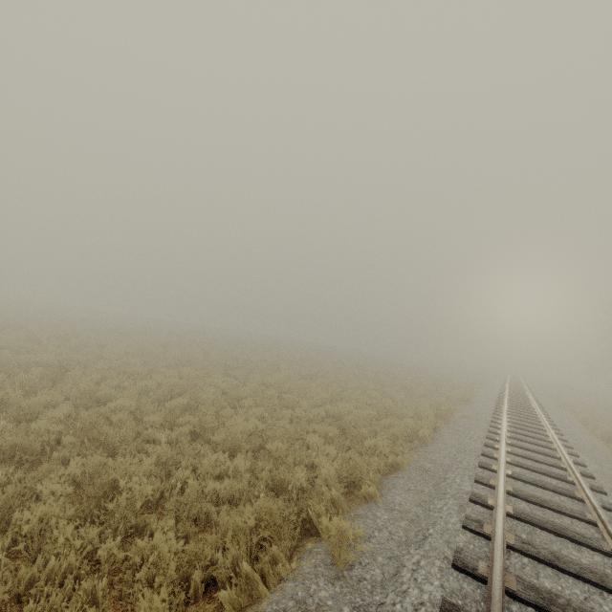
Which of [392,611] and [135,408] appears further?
[135,408]

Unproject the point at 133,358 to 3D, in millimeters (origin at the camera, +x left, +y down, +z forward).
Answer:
(8963, 2706, 15891)

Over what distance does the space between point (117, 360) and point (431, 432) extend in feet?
47.5

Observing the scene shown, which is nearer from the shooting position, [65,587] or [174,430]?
[65,587]

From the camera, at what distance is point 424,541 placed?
14.4ft

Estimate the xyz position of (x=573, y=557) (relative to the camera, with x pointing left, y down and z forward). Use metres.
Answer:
(-3.91, 3.68, 4.48)

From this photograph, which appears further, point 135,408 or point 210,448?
point 135,408

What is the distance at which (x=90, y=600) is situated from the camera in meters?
3.28

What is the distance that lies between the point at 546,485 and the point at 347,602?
242 inches

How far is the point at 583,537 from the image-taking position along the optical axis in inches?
194

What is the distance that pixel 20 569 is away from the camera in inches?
145

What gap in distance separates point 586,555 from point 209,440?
734cm

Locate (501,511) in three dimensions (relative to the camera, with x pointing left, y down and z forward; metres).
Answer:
(-3.20, 3.36, 5.01)

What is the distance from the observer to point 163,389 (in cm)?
1009

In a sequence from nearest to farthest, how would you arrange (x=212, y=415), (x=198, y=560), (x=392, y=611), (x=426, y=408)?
(x=392, y=611), (x=198, y=560), (x=212, y=415), (x=426, y=408)

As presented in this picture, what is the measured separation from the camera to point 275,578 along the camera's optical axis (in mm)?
3688

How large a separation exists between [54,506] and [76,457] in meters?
1.84

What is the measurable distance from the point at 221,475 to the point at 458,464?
5724 millimetres

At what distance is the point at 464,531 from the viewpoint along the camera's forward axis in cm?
468

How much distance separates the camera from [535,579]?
153 inches

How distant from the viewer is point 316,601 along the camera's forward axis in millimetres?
3240

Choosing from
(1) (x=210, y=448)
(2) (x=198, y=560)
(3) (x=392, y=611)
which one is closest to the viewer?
(3) (x=392, y=611)

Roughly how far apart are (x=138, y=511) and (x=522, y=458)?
964 centimetres
